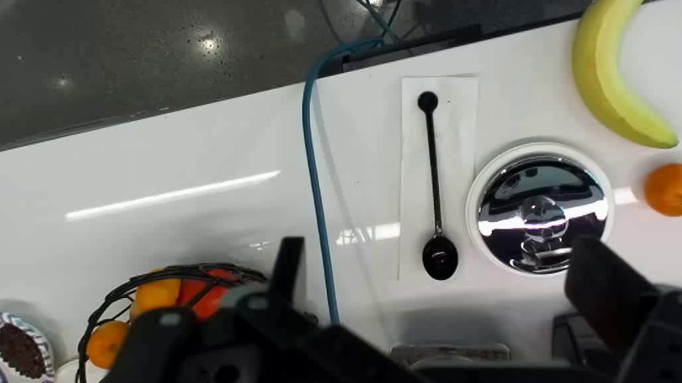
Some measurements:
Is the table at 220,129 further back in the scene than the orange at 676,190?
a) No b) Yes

b)

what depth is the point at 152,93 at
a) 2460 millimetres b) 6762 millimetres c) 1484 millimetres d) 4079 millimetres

c)

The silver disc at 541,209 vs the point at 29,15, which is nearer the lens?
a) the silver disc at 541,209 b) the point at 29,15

a)

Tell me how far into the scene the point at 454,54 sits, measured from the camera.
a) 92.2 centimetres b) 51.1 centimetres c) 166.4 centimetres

b)

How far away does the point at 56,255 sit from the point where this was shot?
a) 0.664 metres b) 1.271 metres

a)

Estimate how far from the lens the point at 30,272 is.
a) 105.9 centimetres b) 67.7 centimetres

b)

